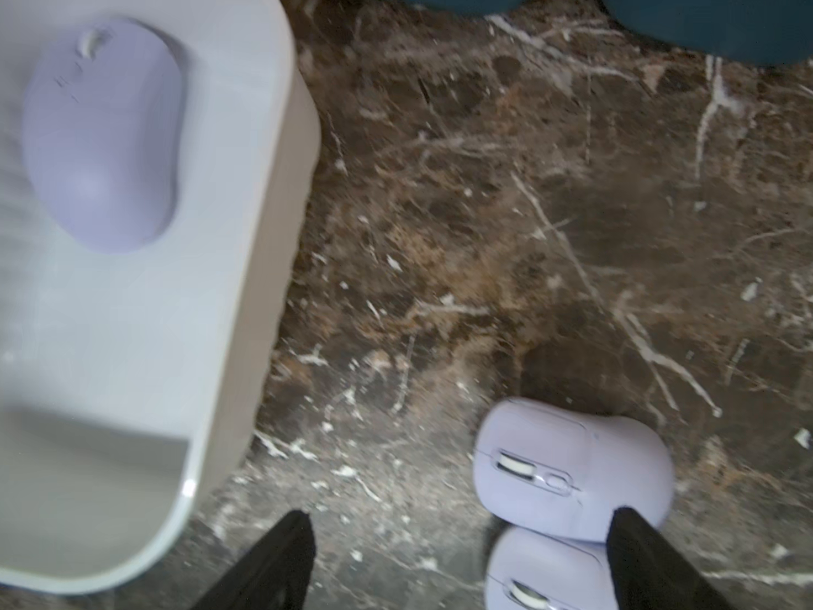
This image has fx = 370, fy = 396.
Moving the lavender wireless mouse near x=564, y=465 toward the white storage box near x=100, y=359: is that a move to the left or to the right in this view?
left

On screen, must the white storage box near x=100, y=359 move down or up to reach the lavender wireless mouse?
down

